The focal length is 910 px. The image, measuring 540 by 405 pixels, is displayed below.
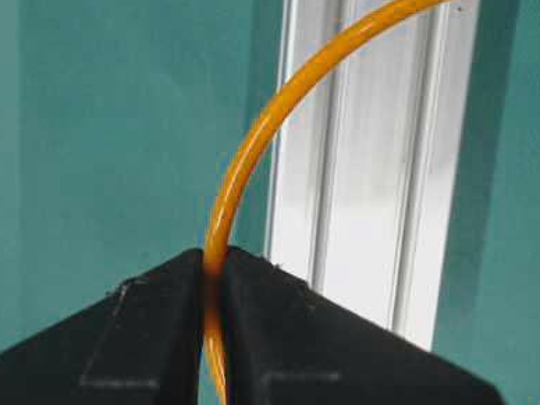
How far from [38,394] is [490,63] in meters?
0.27

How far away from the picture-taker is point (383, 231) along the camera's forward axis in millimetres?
315

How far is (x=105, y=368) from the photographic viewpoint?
0.288 ft

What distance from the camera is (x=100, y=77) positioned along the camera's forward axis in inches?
12.44

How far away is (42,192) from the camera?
1.078 ft

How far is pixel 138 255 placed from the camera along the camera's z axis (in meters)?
0.34

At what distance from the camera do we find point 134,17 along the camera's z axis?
31.0 centimetres

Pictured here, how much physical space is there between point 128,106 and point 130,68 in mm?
13

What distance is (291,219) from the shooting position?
31.1cm

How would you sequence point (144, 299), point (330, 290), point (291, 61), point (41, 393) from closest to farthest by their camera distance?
1. point (41, 393)
2. point (144, 299)
3. point (291, 61)
4. point (330, 290)

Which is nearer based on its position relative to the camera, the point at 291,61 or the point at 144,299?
the point at 144,299

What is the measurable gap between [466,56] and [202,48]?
0.292 ft

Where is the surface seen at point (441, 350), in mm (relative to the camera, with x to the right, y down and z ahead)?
(68, 59, 364)

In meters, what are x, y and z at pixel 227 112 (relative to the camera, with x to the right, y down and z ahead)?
(-0.015, -0.032, 0.324)

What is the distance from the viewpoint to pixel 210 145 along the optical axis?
1.075 feet

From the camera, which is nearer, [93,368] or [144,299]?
[93,368]

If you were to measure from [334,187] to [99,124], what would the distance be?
8.7 cm

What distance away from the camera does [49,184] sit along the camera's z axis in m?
0.33

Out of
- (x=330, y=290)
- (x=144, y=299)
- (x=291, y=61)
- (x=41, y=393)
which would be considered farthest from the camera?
(x=330, y=290)

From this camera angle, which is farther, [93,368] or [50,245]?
[50,245]

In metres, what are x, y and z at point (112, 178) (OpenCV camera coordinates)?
(-0.058, -0.009, 0.329)

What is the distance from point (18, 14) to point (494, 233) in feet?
0.63

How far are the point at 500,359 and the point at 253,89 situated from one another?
5.87 inches
